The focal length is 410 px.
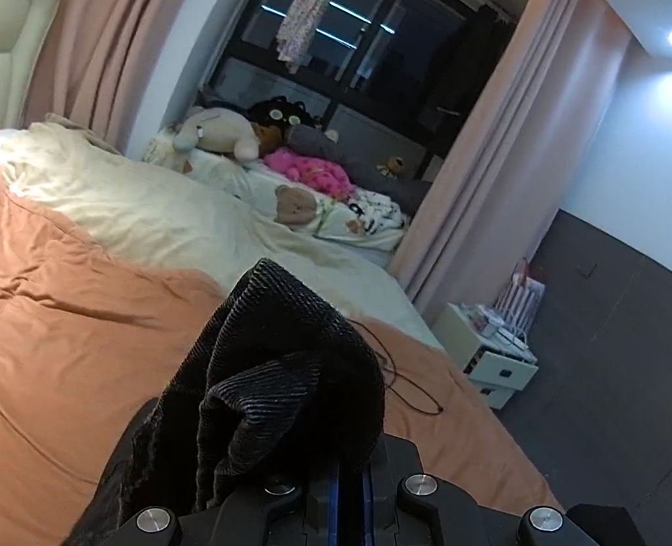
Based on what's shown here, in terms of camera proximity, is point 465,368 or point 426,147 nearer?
point 465,368

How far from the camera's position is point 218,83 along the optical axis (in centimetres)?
211.0

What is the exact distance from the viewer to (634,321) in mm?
1302

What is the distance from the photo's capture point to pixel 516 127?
143.1 centimetres

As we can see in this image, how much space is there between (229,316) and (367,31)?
8.238 ft

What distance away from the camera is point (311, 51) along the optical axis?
2126mm

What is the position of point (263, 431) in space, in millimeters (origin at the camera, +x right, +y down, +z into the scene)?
(-15, 32, 76)

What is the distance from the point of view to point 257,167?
65.79 inches

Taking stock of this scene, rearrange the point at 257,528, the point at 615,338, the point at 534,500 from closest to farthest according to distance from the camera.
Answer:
the point at 257,528 → the point at 534,500 → the point at 615,338

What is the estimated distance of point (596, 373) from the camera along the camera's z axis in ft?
4.56

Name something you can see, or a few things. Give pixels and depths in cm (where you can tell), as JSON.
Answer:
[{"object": "dark pants", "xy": [276, 382], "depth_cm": 8.1}, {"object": "thin black cable", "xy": [408, 389]}]

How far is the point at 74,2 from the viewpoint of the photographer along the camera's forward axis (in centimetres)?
101.6

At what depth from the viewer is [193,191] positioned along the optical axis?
4.069 feet

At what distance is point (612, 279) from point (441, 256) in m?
0.78

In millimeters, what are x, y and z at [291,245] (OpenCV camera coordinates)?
(-156, -95, 1408)

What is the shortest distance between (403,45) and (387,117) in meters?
0.48

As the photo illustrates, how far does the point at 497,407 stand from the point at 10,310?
1879 millimetres
